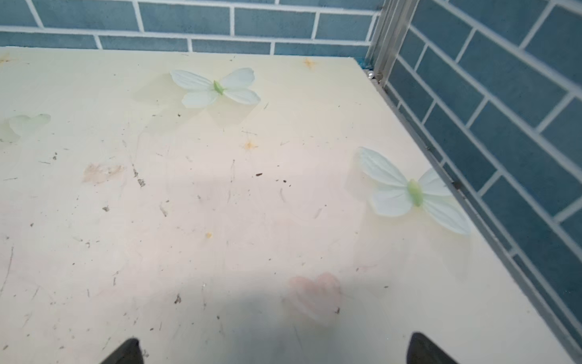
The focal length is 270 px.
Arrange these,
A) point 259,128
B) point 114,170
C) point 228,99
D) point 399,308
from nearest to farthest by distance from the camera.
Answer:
point 399,308 → point 114,170 → point 259,128 → point 228,99

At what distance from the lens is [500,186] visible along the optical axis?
308 mm

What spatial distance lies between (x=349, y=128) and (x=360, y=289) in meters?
0.18

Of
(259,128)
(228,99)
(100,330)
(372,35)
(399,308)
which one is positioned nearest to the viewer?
(100,330)

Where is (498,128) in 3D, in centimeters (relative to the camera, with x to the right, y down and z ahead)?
(21.4, -5.2, 30.5)

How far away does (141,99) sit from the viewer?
0.28m

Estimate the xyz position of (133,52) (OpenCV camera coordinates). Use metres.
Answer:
(-0.214, -0.163, 0.345)

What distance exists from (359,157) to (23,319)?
0.928 ft

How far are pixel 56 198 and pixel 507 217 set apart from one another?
0.42 meters

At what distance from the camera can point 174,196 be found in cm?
20.8

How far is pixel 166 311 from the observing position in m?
0.15

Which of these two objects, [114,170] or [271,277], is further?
[114,170]

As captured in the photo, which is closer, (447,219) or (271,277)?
(271,277)

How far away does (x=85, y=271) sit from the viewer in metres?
0.16

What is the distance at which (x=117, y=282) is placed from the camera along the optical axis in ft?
0.52

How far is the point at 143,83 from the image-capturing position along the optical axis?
304mm

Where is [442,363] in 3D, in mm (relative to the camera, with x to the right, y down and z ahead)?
(42, 48, 79)

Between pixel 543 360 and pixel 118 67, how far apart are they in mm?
465

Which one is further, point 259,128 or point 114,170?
point 259,128

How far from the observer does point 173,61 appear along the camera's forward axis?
34.7cm

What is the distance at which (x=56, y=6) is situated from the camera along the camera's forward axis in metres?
0.32

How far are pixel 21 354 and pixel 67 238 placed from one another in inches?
2.62

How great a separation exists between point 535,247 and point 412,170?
0.423 feet
